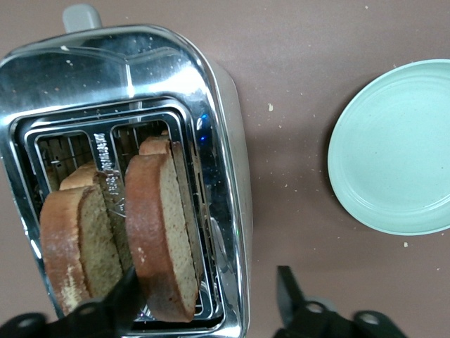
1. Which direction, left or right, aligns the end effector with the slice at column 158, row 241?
left
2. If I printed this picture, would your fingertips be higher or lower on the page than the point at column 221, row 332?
higher
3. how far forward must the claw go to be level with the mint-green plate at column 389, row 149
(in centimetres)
about 16.5 cm
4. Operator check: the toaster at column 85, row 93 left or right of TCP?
left
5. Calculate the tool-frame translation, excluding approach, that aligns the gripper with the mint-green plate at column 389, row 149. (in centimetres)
right: 20.3 cm, up: 7.5 cm
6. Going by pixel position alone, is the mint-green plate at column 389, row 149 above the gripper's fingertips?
yes
